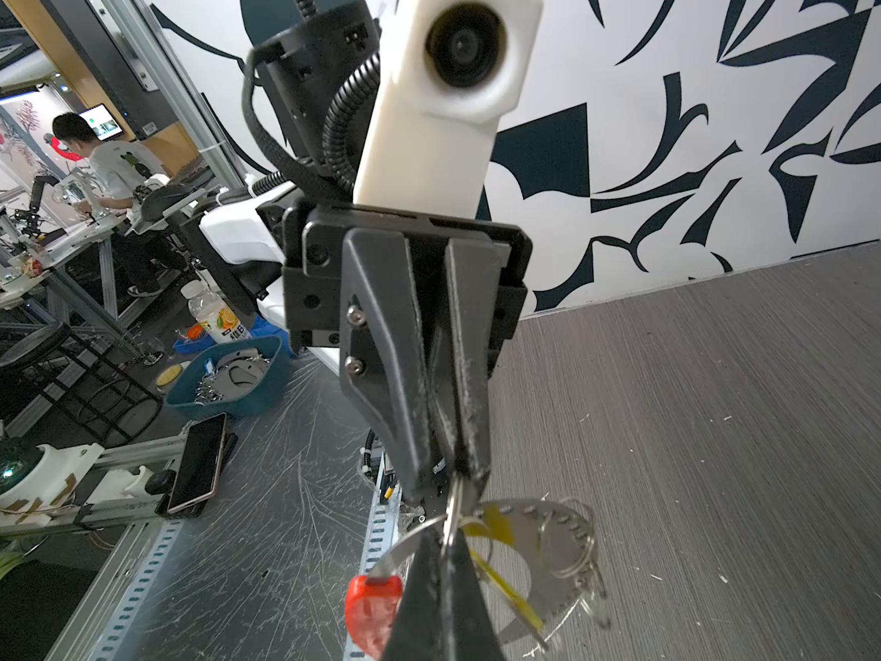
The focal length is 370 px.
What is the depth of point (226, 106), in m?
0.555
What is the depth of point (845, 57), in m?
0.479
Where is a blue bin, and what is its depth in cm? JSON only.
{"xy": [257, 402], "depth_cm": 70.2}
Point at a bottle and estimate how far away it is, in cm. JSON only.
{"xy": [209, 309], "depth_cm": 79.3}
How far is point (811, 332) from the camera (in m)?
0.494
